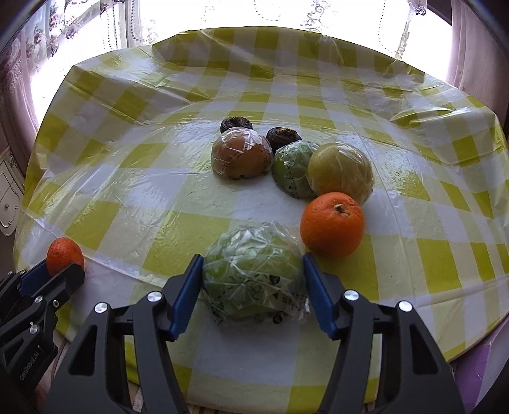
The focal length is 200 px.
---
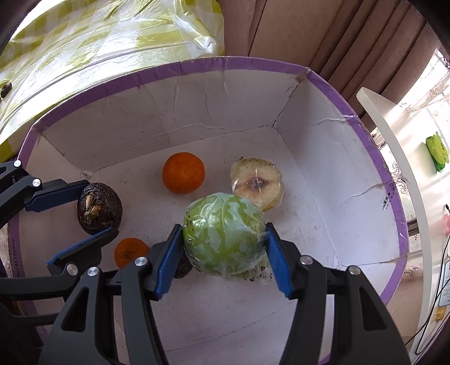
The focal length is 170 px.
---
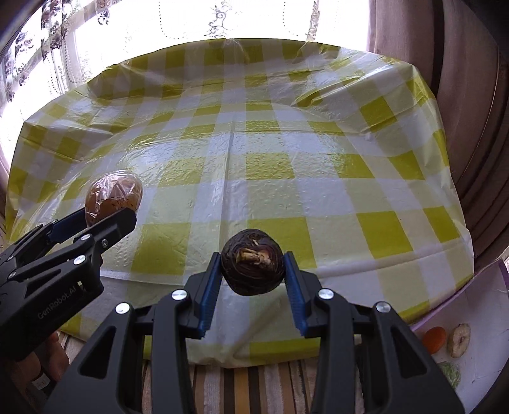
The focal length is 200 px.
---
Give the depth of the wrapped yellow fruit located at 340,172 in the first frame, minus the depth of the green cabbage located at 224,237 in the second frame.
3.4 centimeters
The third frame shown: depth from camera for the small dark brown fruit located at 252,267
about 10.3 centimeters
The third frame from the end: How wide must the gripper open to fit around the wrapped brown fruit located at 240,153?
about 5.7 centimeters
